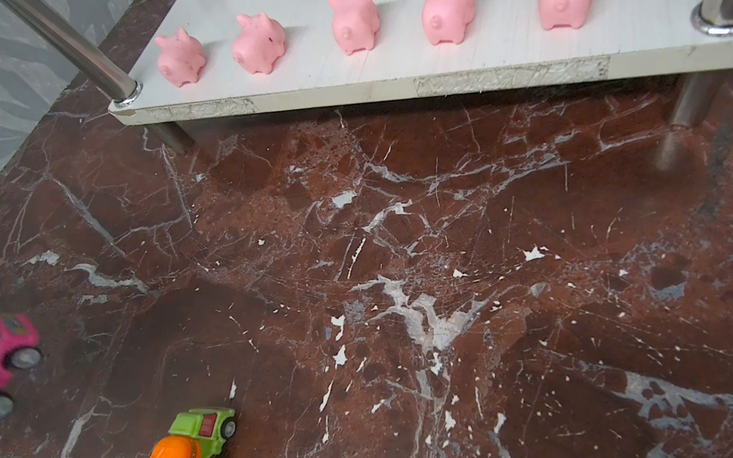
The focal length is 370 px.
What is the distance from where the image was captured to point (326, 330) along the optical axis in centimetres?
26.5

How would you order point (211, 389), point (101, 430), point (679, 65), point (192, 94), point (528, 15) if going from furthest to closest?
point (192, 94) > point (101, 430) > point (211, 389) > point (528, 15) > point (679, 65)

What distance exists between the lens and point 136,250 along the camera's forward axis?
389 millimetres

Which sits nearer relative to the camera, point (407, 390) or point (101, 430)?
point (407, 390)

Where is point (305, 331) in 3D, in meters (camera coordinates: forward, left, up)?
(0.271, 0.042, -0.070)

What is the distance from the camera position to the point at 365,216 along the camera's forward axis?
0.302 meters

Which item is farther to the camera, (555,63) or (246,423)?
(246,423)

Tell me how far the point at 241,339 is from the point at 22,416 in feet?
0.690

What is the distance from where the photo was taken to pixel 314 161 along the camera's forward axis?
356mm

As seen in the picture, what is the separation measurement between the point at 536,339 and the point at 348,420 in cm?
12.4

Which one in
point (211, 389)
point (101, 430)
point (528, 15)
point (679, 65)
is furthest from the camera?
point (101, 430)

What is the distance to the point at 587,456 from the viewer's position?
0.557 ft

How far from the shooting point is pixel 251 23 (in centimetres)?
31.6

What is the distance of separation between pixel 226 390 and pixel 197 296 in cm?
8.8

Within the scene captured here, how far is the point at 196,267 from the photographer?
345mm

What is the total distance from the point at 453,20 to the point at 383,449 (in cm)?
24.8

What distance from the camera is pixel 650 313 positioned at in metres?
0.190

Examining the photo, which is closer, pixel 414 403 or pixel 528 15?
pixel 414 403

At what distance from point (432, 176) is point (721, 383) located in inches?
8.35

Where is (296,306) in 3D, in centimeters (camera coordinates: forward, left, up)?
(28.4, 5.1, -5.6)

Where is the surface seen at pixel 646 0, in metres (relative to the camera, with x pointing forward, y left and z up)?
(0.215, -0.164, 0.124)

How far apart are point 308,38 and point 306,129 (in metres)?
0.077

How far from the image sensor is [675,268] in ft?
0.644
